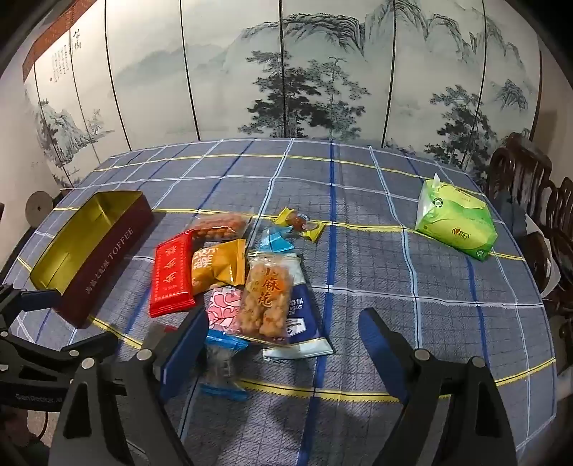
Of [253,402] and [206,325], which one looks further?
[253,402]

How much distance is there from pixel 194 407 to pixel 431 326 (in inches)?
9.86

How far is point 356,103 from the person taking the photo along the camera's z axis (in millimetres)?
815

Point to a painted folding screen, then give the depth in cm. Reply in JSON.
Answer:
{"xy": [287, 72], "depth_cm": 72.8}

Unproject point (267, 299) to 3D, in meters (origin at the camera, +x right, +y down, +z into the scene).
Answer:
(-0.013, 0.045, 0.187)

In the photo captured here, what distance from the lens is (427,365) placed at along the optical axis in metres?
0.06

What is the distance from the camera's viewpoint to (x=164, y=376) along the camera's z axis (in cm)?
6.1

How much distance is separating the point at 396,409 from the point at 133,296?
12.23 inches

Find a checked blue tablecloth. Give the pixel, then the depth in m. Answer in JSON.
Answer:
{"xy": [394, 269], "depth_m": 0.242}

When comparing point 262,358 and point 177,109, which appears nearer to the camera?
point 262,358

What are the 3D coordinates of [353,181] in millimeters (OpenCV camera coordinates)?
(133, -124, 385)

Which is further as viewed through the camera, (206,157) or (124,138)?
(124,138)

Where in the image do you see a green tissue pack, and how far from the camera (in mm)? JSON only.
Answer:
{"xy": [457, 222], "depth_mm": 238}

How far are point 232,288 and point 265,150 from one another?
381 millimetres

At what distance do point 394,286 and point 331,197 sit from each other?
178 mm

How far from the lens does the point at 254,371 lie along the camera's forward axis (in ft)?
0.57

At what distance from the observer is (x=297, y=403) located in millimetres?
151

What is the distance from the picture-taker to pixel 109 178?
49.0 cm

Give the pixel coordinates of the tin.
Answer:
(90, 251)

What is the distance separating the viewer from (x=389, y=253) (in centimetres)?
26.3

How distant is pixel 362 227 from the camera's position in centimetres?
29.7
